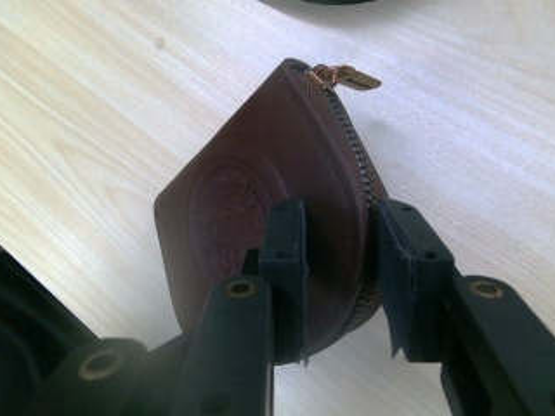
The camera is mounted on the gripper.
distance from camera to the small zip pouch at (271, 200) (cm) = 11
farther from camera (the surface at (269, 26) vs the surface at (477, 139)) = surface at (269, 26)
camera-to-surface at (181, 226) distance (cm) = 15
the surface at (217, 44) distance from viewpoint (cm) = 19
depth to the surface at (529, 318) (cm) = 6
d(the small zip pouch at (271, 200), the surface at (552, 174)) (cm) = 12
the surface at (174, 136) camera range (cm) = 20
